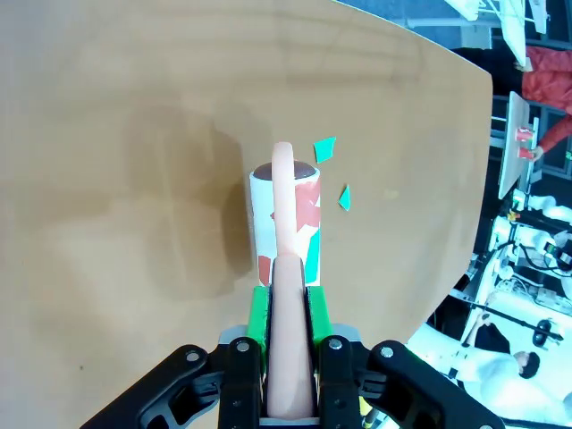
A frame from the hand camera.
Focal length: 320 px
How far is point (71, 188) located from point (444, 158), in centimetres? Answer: As the crow flies, point (71, 188) to point (444, 158) is 54.3cm.
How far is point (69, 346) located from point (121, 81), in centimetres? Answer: As the crow flies, point (69, 346) to point (121, 81) is 17.3cm.
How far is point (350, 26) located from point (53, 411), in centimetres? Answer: As the crow flies, point (350, 26) to point (53, 411) is 42.1cm.
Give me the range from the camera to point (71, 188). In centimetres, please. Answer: Point (71, 188) appears at a camera distance of 15.6cm.
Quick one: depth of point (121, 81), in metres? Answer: Point (121, 81) sits 0.160m from the camera.
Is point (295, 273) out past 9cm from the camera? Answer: yes
